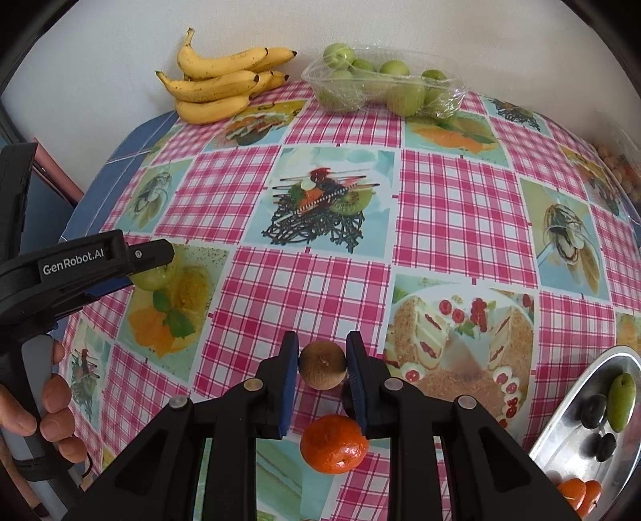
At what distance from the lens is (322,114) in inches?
9.84

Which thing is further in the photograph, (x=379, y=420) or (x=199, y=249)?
(x=199, y=249)

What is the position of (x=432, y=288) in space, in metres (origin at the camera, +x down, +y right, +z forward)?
(0.009, 0.075, 0.150)

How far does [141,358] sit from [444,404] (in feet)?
0.75

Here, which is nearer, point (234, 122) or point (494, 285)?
point (494, 285)

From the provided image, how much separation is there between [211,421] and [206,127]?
0.39m

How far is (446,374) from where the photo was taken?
12.8cm

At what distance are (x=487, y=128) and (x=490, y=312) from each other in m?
0.23

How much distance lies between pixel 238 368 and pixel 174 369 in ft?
0.20

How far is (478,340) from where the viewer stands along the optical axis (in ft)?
0.43

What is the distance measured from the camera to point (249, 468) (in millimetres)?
44

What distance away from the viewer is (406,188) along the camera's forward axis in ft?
0.60

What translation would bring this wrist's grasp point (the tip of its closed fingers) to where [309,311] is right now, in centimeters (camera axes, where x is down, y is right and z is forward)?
(-1.3, -0.8, 3.2)

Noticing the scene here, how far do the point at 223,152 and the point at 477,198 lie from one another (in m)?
0.28

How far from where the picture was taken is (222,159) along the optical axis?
0.25m

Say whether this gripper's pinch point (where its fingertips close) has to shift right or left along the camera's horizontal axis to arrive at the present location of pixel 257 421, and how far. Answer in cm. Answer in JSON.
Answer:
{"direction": "left", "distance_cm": 2.0}

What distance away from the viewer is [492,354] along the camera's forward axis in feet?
0.41

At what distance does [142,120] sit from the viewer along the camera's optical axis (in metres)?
0.42

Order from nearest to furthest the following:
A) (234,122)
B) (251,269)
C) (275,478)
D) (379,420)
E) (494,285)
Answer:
(379,420), (275,478), (494,285), (251,269), (234,122)

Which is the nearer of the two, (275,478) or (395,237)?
(275,478)

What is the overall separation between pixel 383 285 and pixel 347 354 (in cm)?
6.4

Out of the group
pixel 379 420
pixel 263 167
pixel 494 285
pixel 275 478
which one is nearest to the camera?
pixel 379 420

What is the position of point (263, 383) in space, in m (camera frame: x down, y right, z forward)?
(0.037, -0.019, 0.076)

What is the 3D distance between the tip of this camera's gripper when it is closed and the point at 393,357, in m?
0.05

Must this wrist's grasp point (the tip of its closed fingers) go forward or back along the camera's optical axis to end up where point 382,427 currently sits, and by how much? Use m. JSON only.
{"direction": "back", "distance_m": 0.066}

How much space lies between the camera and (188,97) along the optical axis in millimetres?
272

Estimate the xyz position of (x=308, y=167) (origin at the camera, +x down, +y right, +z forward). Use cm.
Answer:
(-10.0, -1.0, 21.2)
